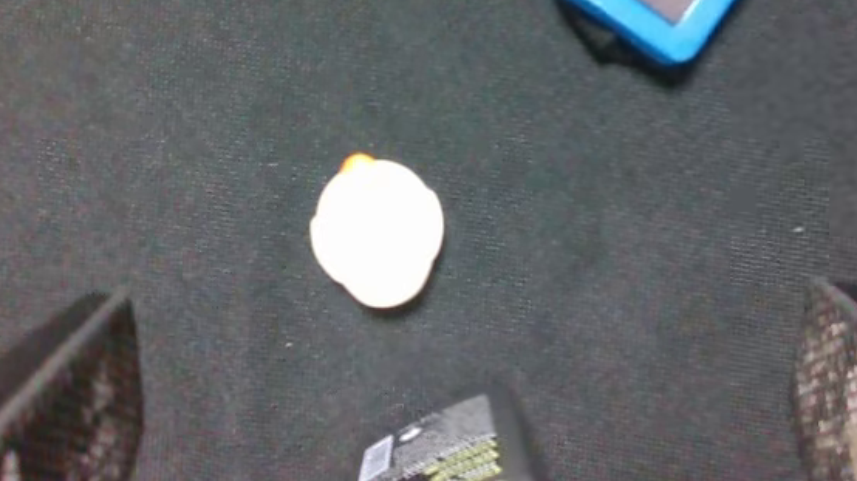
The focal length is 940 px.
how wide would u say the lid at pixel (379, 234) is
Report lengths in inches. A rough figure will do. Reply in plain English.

A grasp on the lid at pixel (379, 234) requires a jaw opening of about 2 in.

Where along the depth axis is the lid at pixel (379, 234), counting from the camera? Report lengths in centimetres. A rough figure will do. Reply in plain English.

The lid at pixel (379, 234) appears at a camera distance of 33 cm.

